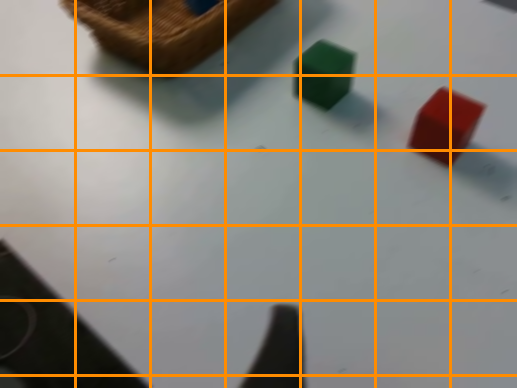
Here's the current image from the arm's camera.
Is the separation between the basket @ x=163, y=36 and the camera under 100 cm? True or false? true
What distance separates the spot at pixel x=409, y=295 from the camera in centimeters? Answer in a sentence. I'd say 42.8 cm.
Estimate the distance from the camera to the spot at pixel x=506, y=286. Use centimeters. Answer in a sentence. It's roughly 43.2 cm from the lens.
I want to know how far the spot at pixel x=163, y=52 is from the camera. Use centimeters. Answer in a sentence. I'd say 55.8 cm.
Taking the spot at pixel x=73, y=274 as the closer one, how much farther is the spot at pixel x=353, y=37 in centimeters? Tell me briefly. By about 21.4 cm.
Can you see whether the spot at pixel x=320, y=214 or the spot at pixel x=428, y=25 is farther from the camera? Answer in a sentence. That's the spot at pixel x=428, y=25.
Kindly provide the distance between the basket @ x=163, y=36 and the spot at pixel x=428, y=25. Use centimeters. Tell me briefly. Somewhere around 36.4 cm.
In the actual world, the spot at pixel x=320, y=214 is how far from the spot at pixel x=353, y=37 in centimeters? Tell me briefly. About 30.2 cm, straight-line.
